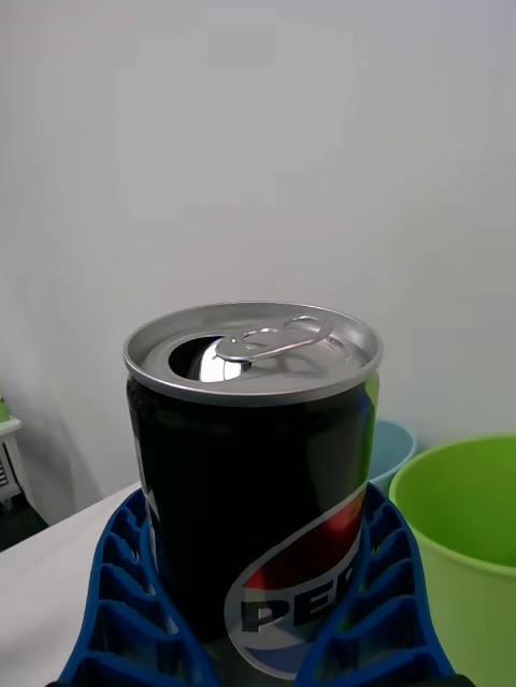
(1) Which is the far one, the spot at [158, 56] or the spot at [268, 25]?
Solution: the spot at [158, 56]
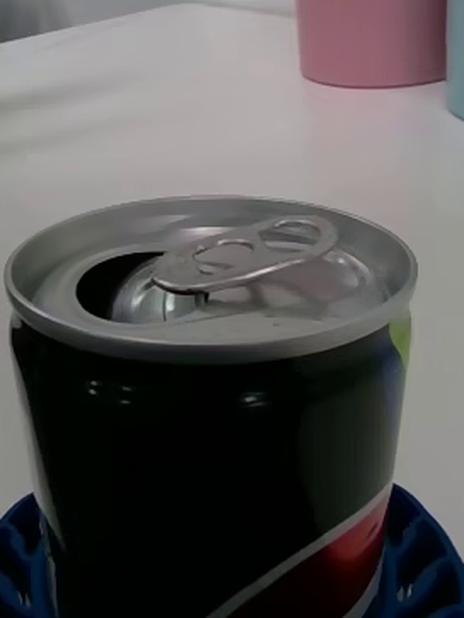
(2) Which is the far one, the spot at [423, 231] or the spot at [420, 120]?
Solution: the spot at [420, 120]
